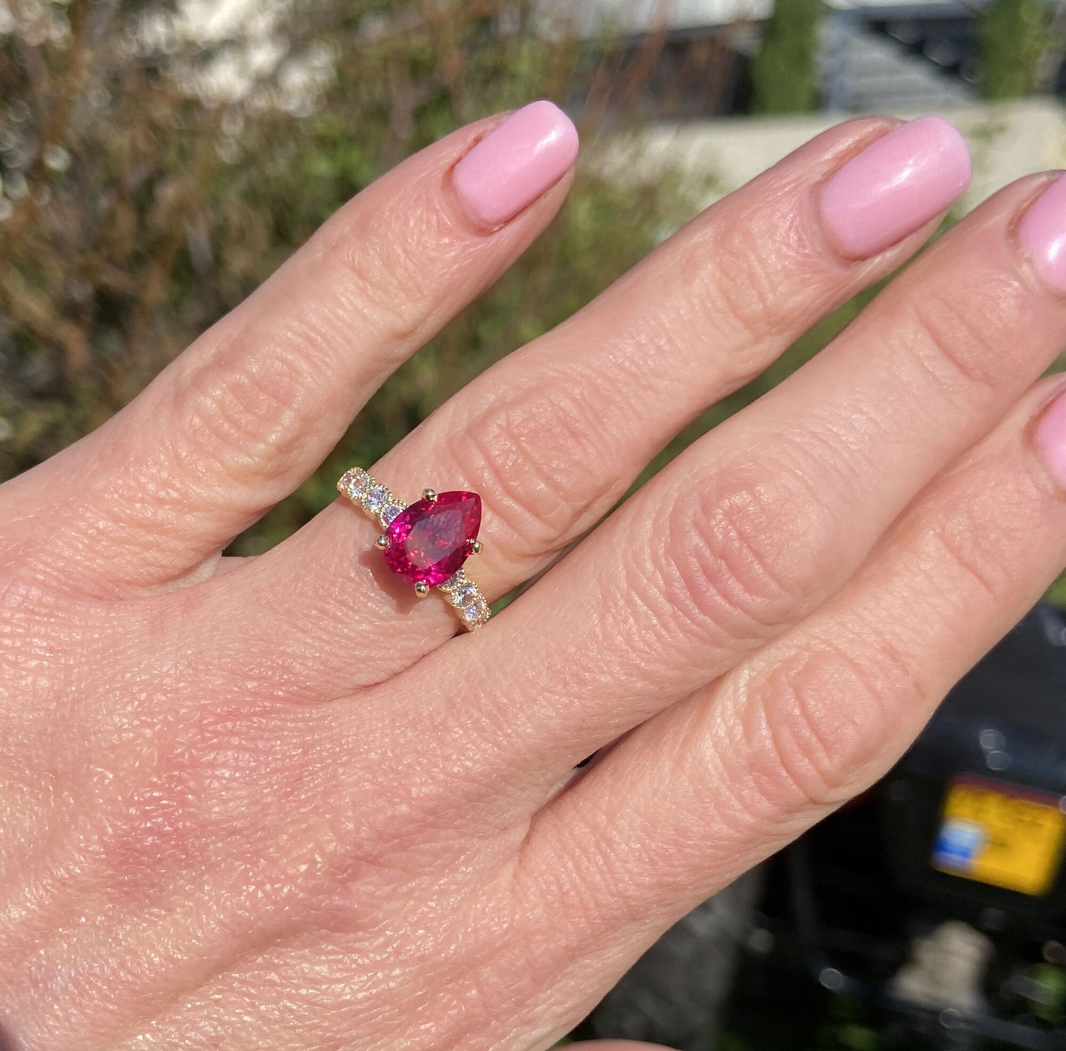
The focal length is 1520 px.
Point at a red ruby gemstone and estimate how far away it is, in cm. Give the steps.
Position in the image: (433, 537)
Endpoints: (394, 572), (479, 497)
Size in pixels = √((479 − 394)² + (572 − 497)²) = 113 px
True size ≈ 1.0 cm
Depth = focal length × true size ÷ size in pixels = 1520 × 1.0 ÷ 113 = 13.5 cm
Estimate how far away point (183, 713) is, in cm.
14.2
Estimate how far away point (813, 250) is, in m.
0.141
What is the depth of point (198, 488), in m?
0.146
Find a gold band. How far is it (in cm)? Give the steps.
Position in the image: (384, 518)
Endpoints: (345, 471), (484, 620)
Size in pixels = √((484 − 345)² + (620 − 471)²) = 204 px
True size ≈ 1.9 cm
Depth = focal length × true size ÷ size in pixels = 1520 × 1.9 ÷ 204 = 14.2 cm
